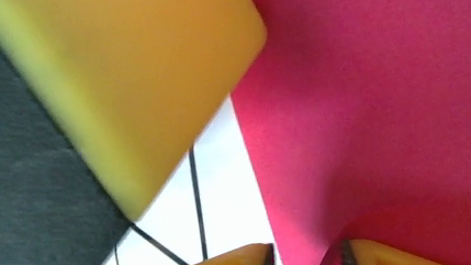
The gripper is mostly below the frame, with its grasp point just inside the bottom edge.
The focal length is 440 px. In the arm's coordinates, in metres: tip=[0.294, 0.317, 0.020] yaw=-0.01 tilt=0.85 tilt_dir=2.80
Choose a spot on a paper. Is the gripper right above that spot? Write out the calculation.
Paper: at (444, 33)
Spot straight below the gripper: (334, 250)
Offset right in the picture ≈ 0.024 m
Offset up in the picture ≈ 0.049 m
Picture right, in the arm's axes = (cos(yaw), sin(yaw)) = (cos(-0.01), sin(-0.01)) = (1.000, -0.010)
Picture up, in the arm's axes = (-sin(yaw), cos(yaw)) = (0.010, 1.000)
Move = offset right * picture right + offset up * picture up = 0.024 * (1.000, -0.010) + 0.049 * (0.010, 1.000) = (0.024, 0.049) m
Target = tip + move = (0.294, 0.317) + (0.024, 0.049) = (0.318, 0.366) m
Length of the move = sqrt(0.024^2 + 0.049^2) = 0.055 m
Lined up (within 0.02 m)? 0.055 >= 0.02, so no
